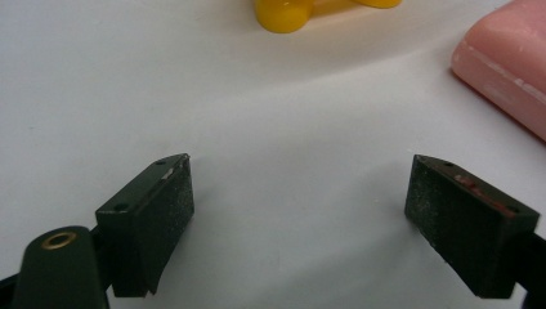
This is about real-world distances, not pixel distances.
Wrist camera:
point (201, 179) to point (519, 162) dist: 0.128m
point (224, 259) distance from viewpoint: 0.095m
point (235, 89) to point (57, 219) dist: 0.086m
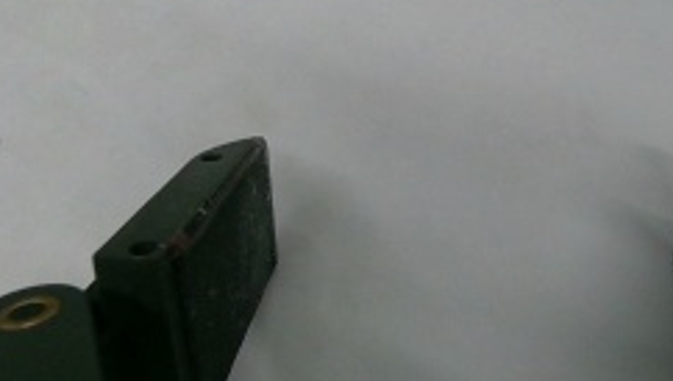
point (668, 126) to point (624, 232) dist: 0.024m
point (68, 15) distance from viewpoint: 0.135m
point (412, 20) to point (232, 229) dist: 0.068m
